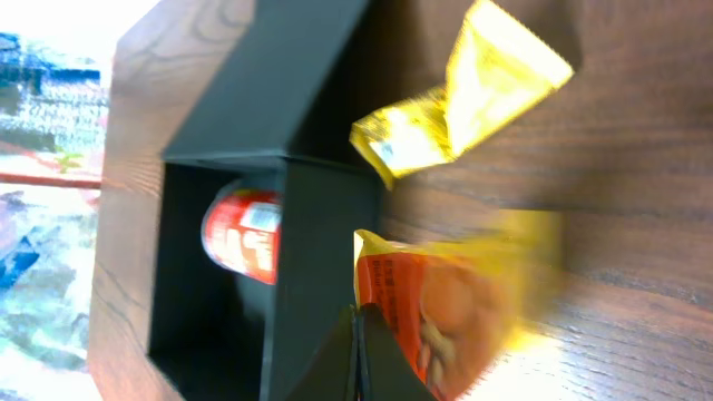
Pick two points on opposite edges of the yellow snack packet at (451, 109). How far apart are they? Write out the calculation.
True size ≈ 10.6 cm
Opposite edges: (383, 178), (529, 32)
Apparent size = √((529 − 383)² + (178 − 32)²) = 206 px
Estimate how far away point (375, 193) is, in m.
0.24
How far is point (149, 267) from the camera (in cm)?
58.0
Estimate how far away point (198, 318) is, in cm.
35.4
